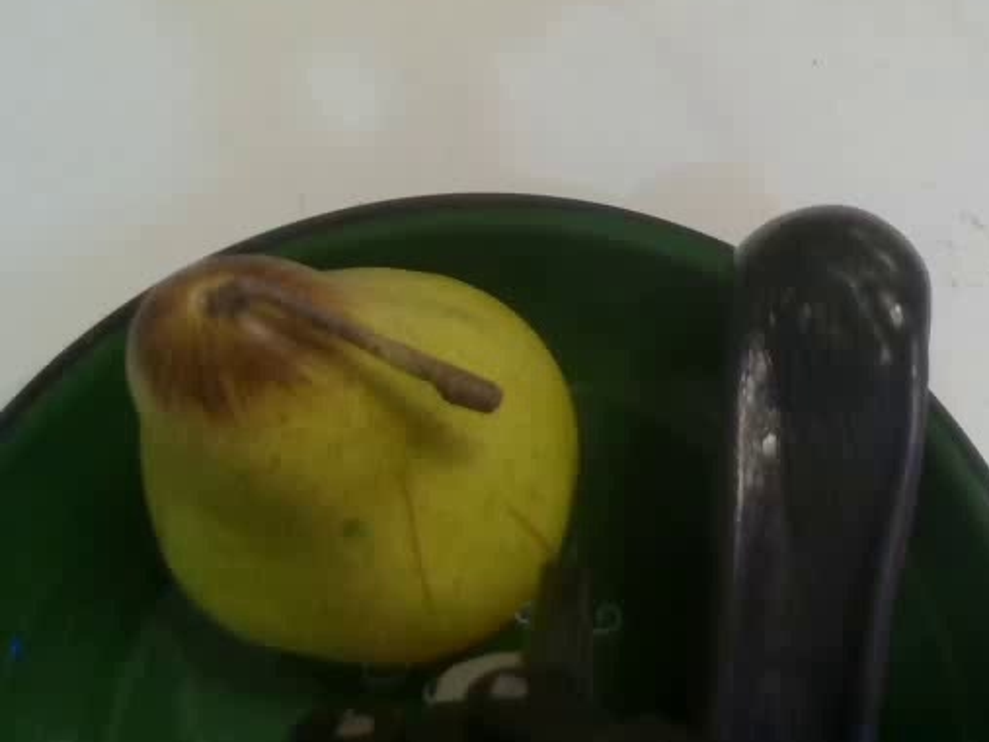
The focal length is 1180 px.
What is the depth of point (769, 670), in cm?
19.5
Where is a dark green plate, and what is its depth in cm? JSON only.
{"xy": [644, 284], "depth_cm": 25.1}
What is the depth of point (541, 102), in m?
0.294
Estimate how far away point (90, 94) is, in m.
0.285
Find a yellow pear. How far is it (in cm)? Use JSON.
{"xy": [359, 467], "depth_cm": 18.1}
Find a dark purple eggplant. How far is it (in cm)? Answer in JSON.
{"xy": [831, 440], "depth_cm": 20.2}
